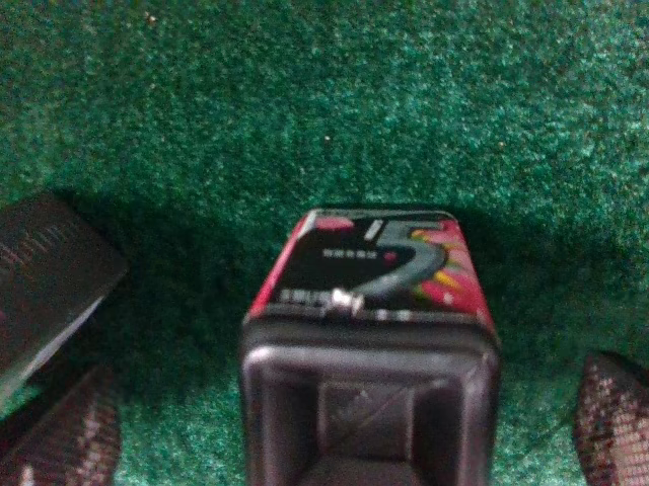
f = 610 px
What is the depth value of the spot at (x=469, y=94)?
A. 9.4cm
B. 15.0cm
B. 15.0cm
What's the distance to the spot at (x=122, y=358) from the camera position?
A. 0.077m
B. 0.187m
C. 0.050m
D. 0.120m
B. 0.187m
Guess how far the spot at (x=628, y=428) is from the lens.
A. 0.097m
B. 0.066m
A. 0.097m
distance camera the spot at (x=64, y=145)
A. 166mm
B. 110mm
A. 166mm
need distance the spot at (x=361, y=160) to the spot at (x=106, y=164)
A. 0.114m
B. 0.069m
B. 0.069m
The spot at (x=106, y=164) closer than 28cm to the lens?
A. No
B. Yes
B. Yes
